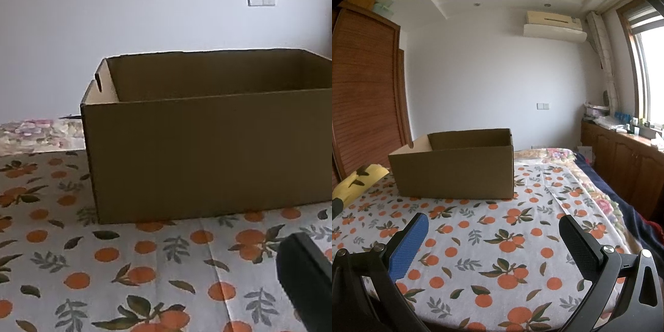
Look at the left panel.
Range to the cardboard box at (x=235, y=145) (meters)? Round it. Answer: Roughly 0.33 m from the viewpoint.
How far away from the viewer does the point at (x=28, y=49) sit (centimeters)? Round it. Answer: It's roughly 198 cm from the lens.
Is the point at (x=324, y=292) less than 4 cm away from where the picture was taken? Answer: No.
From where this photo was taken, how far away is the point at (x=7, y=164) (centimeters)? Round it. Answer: 49 cm, roughly.
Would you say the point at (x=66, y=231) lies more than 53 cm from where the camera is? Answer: No.
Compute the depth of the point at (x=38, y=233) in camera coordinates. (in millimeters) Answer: The depth is 344 mm.
